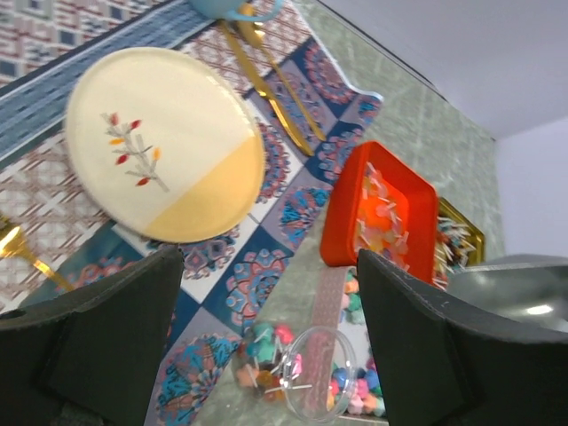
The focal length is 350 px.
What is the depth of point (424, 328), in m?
0.079
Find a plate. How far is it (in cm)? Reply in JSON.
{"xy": [164, 142], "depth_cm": 35.6}
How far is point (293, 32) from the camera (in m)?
0.518
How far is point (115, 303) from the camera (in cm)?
9.0
